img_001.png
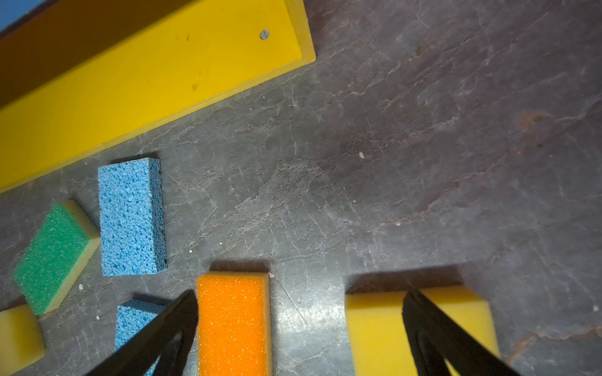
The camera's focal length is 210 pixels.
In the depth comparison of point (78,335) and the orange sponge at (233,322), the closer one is the orange sponge at (233,322).
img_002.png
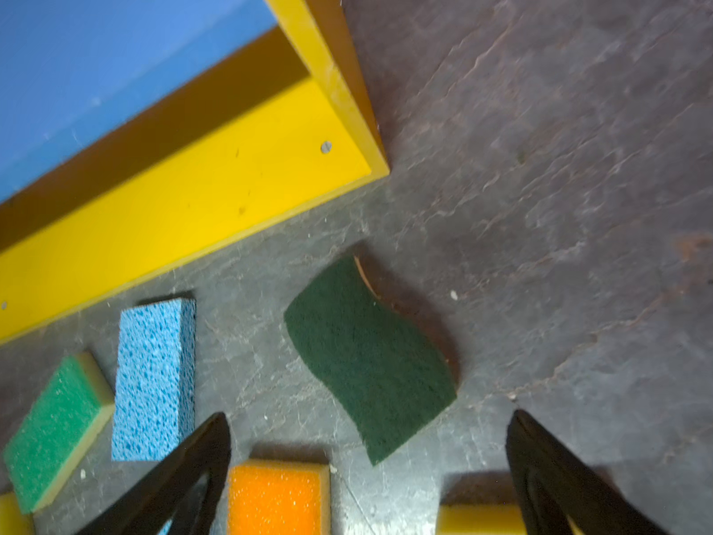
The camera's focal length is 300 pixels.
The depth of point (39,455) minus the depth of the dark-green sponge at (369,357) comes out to 9.2 cm.
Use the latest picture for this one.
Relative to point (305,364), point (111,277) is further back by 9.1 cm.
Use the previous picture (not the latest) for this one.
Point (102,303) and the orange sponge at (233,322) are 19.2 cm apart.
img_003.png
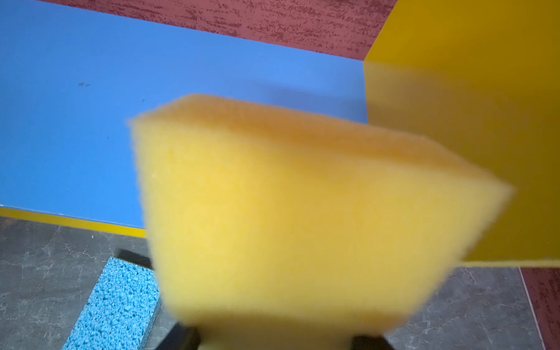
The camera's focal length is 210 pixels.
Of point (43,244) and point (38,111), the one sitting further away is point (43,244).
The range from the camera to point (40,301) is 23.4 cm.
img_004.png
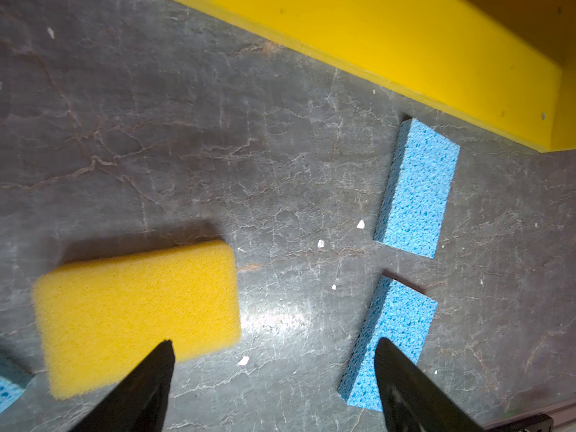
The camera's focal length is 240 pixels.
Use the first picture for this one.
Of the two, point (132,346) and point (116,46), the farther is point (116,46).
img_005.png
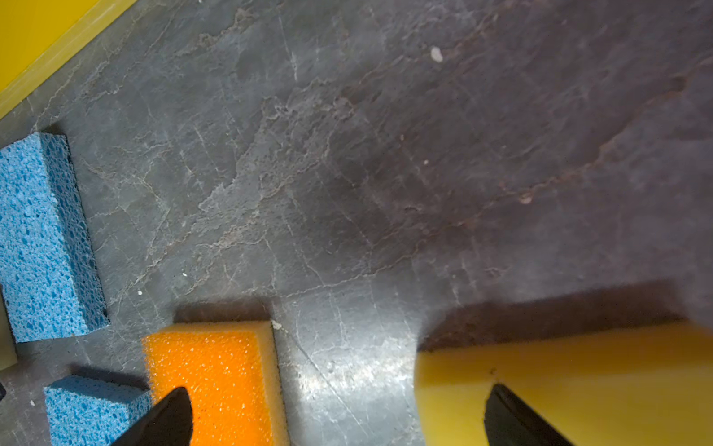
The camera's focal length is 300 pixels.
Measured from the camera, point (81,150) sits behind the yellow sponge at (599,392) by 8.3 cm.
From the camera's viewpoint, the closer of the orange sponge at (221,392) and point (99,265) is the orange sponge at (221,392).
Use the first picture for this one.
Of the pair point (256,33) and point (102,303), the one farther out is point (102,303).
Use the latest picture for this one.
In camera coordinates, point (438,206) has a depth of 13.3 cm.
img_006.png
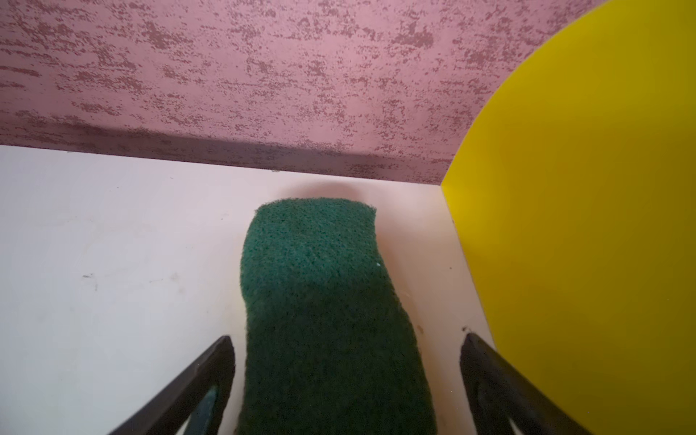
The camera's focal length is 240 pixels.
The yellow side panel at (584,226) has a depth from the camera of 8.5 cm.
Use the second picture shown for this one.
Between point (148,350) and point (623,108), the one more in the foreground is point (623,108).
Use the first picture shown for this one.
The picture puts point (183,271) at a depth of 23.3 cm.
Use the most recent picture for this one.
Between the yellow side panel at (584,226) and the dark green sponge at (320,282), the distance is 9.9 cm.
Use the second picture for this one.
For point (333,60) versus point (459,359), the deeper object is point (459,359).
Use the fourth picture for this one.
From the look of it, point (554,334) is 43.5 cm from the camera.
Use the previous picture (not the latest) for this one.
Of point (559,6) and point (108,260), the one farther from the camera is point (108,260).
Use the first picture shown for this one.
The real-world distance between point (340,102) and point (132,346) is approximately 20.3 cm.
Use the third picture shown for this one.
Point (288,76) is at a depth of 21.5 cm.
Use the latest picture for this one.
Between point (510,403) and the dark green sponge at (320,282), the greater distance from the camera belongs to the dark green sponge at (320,282).
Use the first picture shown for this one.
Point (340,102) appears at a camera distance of 20.1 cm.
